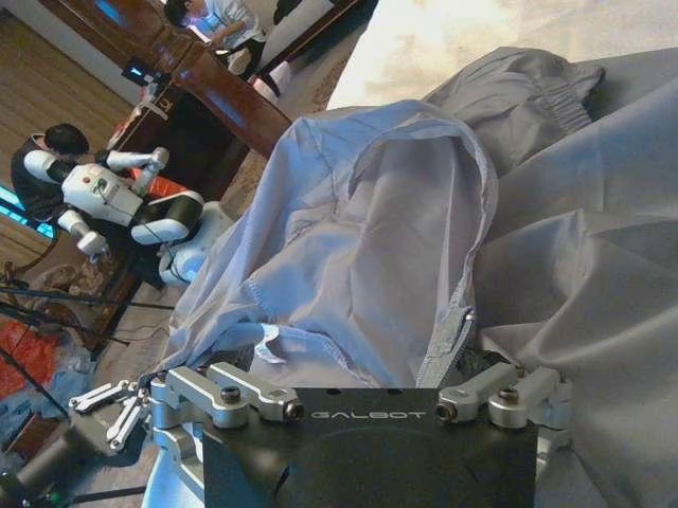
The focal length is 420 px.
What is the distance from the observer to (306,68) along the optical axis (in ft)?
12.19

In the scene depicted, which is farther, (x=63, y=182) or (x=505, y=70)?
(x=63, y=182)

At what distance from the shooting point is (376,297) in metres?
0.27

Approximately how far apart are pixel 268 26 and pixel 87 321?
3.16 metres

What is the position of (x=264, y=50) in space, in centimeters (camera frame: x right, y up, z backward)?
(-59.7, 179.4, -356.6)

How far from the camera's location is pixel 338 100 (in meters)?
0.68

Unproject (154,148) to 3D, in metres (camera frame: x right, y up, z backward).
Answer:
(-1.268, 0.769, -2.920)

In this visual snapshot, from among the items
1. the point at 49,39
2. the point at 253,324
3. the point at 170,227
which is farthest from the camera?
the point at 49,39

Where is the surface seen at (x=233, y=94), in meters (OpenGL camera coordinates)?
(-0.190, 0.310, -0.787)

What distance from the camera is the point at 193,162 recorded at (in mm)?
3176

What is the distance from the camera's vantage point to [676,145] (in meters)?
0.20

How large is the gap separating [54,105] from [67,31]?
2.523 ft

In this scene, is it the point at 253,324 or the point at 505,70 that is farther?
the point at 253,324

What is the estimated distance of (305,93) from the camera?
328.6 centimetres

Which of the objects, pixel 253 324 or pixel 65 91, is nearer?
pixel 253 324

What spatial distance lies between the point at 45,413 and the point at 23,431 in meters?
0.14

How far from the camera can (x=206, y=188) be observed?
127.02 inches

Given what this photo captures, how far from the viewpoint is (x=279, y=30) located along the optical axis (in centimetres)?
340.1

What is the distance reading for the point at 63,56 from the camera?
4.38 m

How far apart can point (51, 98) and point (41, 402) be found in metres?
3.22

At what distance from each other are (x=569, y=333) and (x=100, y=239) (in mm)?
2332

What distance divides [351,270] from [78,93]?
5.31 meters

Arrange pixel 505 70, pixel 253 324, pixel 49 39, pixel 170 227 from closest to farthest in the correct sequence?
1. pixel 505 70
2. pixel 253 324
3. pixel 170 227
4. pixel 49 39
